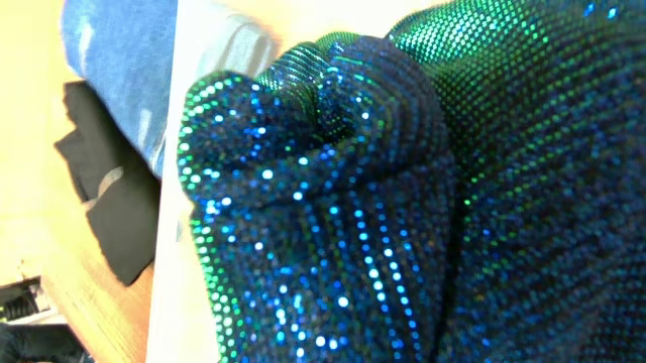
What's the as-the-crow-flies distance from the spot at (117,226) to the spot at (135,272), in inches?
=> That's roughly 2.5 in.
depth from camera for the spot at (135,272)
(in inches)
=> About 16.0 in.
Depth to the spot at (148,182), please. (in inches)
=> The depth is 15.6 in.
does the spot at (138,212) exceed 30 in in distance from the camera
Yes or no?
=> No
